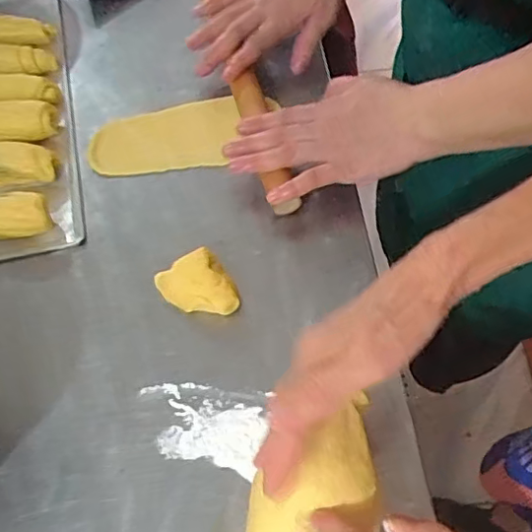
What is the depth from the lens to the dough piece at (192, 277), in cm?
47.7
